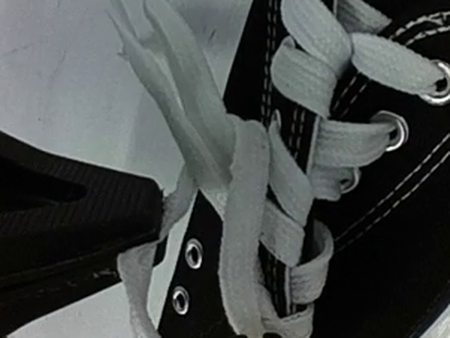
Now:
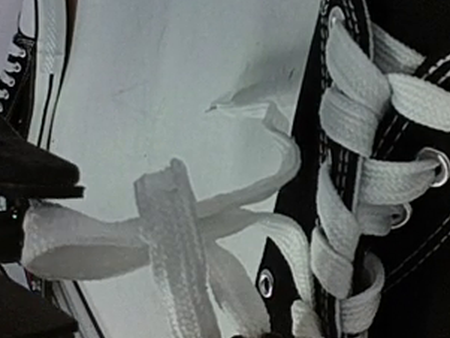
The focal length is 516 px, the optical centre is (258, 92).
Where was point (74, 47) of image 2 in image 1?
out of view
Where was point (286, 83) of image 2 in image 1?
[206, 44]
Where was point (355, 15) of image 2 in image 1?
out of view
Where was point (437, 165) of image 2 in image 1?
[393, 128]
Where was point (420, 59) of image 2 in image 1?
[386, 20]
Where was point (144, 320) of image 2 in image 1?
hidden
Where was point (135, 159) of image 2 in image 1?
[27, 123]
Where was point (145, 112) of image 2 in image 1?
[41, 74]
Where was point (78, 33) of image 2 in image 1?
out of view
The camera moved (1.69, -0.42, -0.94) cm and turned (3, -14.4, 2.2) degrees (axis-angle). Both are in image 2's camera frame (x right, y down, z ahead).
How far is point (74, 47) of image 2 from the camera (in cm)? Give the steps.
Same point in image 1: out of view, so can't triangulate
Depth ≈ 42.4 cm
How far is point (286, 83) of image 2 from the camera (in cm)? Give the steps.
Same point in image 1: (206, 44)
Lens distortion: small
Without the rotation = (206, 44) rotated by (-3, 14.4, -2.2) degrees = (335, 71)
Parallax in x = 335 - 286 = 49 px
Pixels from centre = 335 - 258 = 77 px
Depth = (focal length × move right - pixels from centre × move ahead) / parallax = (516 × 1.69 - 77 × (-0.94)) / 49 = (872.04 - (-72.38)) / 49 = 944.42 / 49 = 19.3 cm
